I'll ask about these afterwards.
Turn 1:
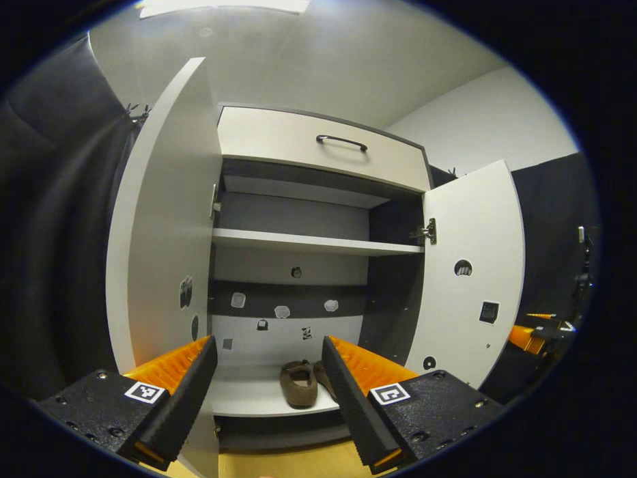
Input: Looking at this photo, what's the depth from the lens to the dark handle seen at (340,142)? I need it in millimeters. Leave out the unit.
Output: 431
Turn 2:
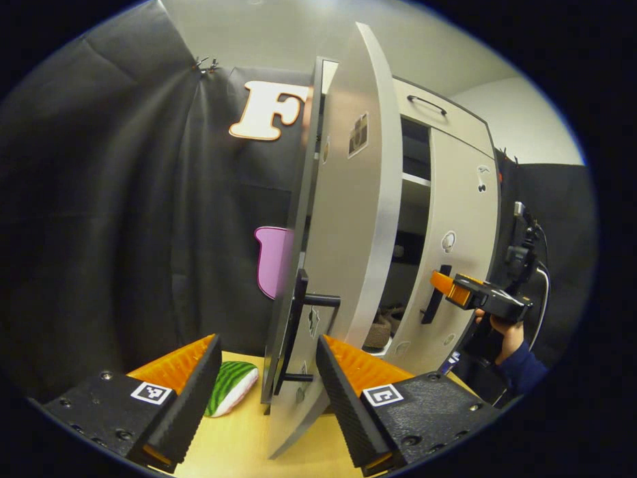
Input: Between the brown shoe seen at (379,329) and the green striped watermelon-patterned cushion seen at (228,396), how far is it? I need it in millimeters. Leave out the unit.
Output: 398
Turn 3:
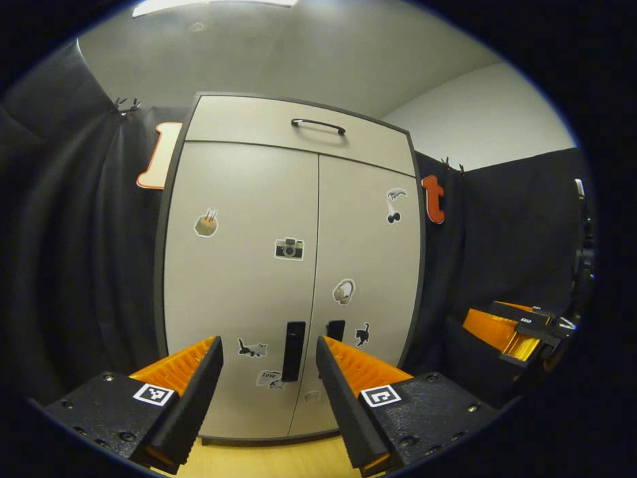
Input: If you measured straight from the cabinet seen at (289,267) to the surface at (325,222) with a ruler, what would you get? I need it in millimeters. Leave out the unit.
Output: 106
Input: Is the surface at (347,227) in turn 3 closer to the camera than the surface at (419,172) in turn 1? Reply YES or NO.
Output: YES.
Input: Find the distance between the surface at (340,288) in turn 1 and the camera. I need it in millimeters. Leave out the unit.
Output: 665
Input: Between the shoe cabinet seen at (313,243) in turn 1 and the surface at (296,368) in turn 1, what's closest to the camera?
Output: shoe cabinet seen at (313,243) in turn 1
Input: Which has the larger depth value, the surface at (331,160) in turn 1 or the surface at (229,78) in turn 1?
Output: surface at (229,78) in turn 1
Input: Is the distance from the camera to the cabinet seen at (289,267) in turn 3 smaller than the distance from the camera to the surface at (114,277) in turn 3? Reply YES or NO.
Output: YES.
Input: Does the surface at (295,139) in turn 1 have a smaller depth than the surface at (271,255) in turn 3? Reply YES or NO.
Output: NO.
